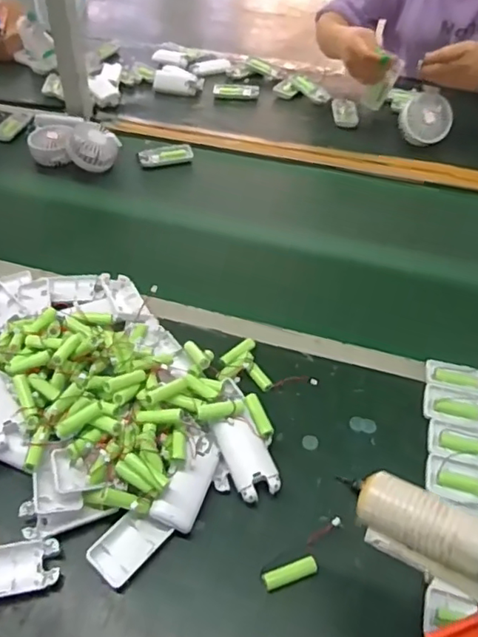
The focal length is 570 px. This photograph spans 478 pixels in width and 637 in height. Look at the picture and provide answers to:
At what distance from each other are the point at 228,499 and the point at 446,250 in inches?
31.25

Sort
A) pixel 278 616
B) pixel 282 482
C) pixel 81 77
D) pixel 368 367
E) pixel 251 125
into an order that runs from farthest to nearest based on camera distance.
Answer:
pixel 251 125, pixel 81 77, pixel 368 367, pixel 282 482, pixel 278 616

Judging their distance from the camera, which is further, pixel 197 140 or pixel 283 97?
pixel 283 97

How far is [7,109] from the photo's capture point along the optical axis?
1.167 m

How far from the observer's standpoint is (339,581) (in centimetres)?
54.5

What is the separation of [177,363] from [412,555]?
0.354 m

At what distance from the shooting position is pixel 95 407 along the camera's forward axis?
1.929 ft

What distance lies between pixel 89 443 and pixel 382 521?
11.83 inches

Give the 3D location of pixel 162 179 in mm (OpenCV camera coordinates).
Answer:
(-149, -268, 1080)

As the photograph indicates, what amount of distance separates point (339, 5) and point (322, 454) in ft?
3.426

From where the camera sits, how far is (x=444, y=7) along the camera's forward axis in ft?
3.901

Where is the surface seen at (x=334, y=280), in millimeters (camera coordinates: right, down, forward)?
(212, -87, 1286)

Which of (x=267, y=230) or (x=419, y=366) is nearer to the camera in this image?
(x=419, y=366)

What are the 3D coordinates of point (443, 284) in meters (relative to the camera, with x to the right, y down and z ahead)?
(0.424, -0.073, 1.212)

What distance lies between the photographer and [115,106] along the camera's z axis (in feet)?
3.884

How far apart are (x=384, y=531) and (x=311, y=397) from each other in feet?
0.902

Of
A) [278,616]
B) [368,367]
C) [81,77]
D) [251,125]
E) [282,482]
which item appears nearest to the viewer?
[278,616]

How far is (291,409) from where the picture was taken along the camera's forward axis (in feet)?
2.191

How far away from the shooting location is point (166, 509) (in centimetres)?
55.6

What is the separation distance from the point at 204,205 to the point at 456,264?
0.524 metres

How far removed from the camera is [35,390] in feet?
2.040

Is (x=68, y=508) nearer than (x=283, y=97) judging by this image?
Yes

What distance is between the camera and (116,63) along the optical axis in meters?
1.281
